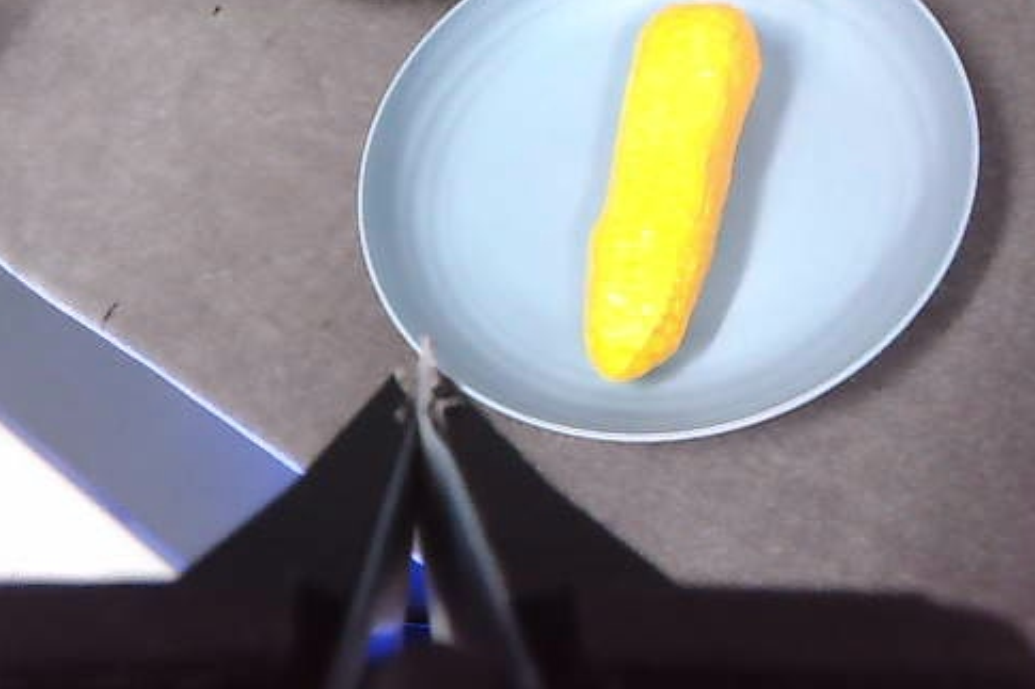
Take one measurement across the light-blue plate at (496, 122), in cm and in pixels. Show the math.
True size ≈ 19.8 cm
Opposite edges: (361, 178), (974, 178)
Apparent size = 974 - 361 = 613 px
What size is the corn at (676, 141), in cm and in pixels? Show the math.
True size ≈ 12.7 cm
Opposite edges: (616, 378), (712, 2)
Apparent size = sqrt((712 - 616)^2 + (378 - 2)^2) = 388 px
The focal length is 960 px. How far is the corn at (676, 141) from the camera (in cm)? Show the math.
Distance from the camera = focal length * true size / apparent size = 960 * 12.7 / 388 = 31.4 cm
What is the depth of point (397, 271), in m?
0.340
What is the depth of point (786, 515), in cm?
27.4
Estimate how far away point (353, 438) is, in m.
0.107
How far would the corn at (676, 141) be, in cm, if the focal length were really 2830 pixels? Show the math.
Distance from the camera = focal length * true size / apparent size = 2830 * 12.7 / 388 = 92.6 cm
